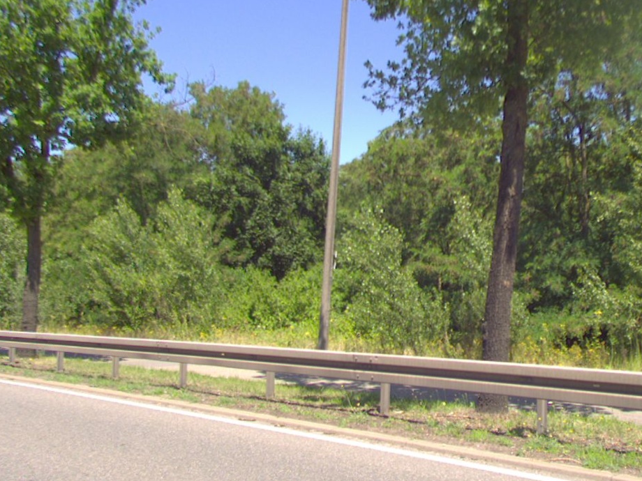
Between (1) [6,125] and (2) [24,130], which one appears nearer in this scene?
(2) [24,130]

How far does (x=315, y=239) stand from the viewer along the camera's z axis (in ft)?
119

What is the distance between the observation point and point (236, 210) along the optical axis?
109 ft

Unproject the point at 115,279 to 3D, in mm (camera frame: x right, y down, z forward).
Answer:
(-7711, 1454, 27215)

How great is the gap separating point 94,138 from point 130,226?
479 inches

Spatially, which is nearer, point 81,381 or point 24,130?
point 81,381

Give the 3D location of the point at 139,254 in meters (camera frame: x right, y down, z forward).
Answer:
(-7.07, 0.57, 28.29)

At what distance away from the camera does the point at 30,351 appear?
16005 millimetres

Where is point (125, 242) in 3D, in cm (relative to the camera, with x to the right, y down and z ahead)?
(-735, 11, 2724)

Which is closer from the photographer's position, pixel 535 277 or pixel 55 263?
pixel 535 277

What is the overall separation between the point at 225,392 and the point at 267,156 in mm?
23507

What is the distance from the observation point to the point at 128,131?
55.7 ft

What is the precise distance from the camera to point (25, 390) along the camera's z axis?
11.2 metres

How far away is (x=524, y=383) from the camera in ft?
20.7

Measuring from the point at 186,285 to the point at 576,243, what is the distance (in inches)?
602

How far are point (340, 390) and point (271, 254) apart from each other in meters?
22.0

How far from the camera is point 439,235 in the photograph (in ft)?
98.3

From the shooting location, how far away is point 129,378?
493 inches

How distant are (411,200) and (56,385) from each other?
16631 mm

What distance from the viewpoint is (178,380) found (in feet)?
40.0

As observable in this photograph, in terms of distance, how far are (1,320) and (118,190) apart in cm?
761

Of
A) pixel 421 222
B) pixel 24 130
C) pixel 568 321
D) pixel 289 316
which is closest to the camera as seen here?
pixel 24 130

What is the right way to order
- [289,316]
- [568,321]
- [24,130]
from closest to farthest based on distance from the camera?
[24,130] < [568,321] < [289,316]
